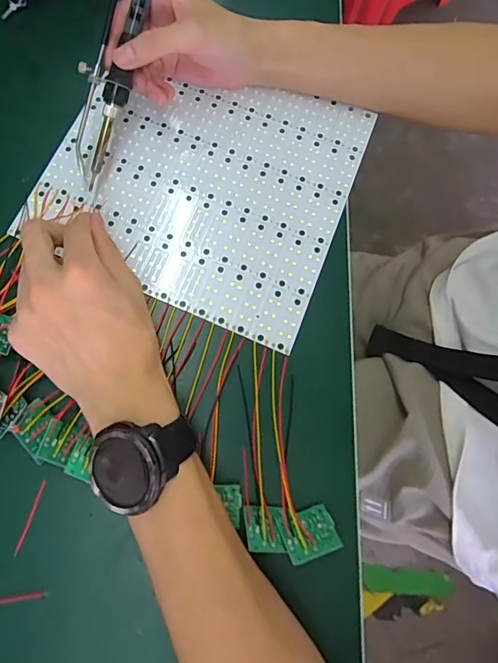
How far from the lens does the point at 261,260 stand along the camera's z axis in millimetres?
367

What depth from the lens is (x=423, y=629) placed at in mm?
1081

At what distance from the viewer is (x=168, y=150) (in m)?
0.371

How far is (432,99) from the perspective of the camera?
14.76 inches

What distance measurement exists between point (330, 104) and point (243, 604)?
1.208 feet

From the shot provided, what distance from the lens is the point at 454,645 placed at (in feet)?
3.540

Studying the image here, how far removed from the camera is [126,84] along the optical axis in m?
0.319

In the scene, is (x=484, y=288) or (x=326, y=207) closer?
(x=326, y=207)

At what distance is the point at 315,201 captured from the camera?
38.1 cm

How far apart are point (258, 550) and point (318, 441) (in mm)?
82

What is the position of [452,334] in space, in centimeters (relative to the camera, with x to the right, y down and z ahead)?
(19.7, -0.3, 49.0)

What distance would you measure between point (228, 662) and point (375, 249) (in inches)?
42.03

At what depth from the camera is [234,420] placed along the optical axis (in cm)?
35.3

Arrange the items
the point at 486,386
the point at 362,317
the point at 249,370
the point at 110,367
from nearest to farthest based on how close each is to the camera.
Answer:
the point at 110,367, the point at 249,370, the point at 486,386, the point at 362,317

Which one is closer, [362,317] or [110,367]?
[110,367]

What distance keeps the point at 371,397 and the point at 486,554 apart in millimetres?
146

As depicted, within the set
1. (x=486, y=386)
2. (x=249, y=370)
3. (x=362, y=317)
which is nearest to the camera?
(x=249, y=370)

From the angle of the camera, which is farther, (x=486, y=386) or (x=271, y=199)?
(x=486, y=386)

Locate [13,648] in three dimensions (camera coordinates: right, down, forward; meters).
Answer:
(-0.146, 0.191, 0.310)

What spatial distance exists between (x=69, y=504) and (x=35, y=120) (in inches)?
12.06

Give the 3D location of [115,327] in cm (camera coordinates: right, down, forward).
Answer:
(-8.1, -0.3, 27.8)

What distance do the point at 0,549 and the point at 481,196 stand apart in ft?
4.233

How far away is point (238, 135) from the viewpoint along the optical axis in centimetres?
38.1
